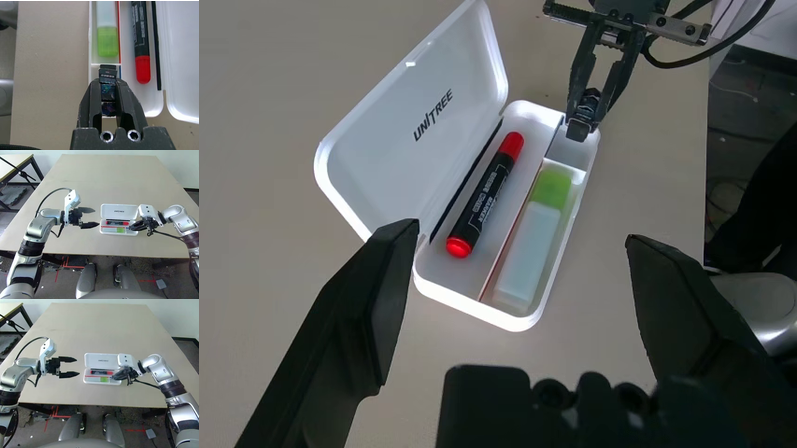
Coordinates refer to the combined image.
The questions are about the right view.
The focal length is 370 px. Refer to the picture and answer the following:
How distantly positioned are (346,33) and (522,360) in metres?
0.40

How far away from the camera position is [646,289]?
0.11 meters

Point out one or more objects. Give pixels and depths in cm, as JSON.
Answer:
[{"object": "black marker", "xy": [490, 194], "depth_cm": 26.6}, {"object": "lime-green highlighter", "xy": [536, 235], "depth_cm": 25.9}]

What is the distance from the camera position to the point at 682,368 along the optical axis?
3.34 inches

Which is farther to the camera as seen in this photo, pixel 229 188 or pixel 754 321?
pixel 754 321

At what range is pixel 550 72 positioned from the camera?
1.288 ft

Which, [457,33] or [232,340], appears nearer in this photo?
[232,340]

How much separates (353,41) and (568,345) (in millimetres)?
382

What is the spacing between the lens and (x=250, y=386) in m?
0.20

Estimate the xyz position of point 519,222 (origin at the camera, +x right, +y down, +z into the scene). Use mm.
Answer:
(15, -2, 268)

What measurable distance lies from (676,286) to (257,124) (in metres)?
0.35

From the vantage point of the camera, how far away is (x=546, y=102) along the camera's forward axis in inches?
14.23

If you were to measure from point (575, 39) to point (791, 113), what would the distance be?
231.0 centimetres

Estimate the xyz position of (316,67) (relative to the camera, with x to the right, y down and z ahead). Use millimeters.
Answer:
(-182, -159, 367)

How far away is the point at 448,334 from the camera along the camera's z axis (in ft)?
0.72

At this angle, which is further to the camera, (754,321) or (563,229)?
(754,321)

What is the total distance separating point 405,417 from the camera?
19.3 cm

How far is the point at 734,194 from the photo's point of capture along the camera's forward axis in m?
1.72
